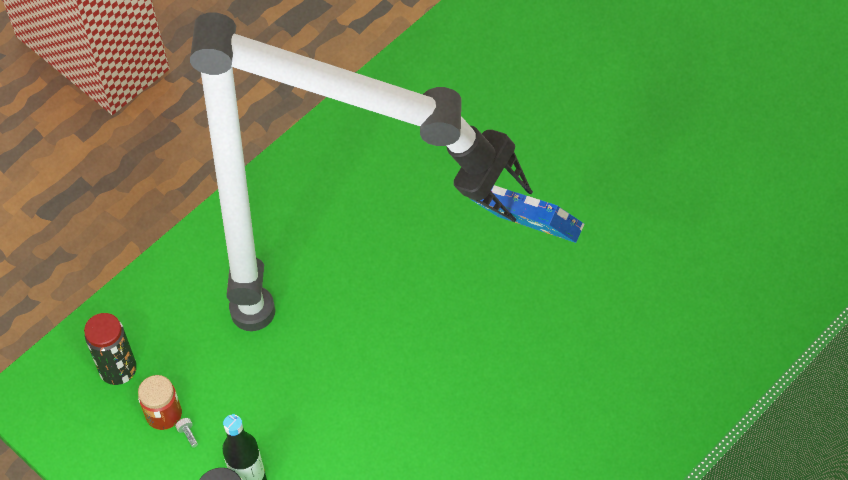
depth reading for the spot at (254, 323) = 10.9 feet
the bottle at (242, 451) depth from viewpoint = 10.0 feet
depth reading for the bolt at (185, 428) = 10.6 feet
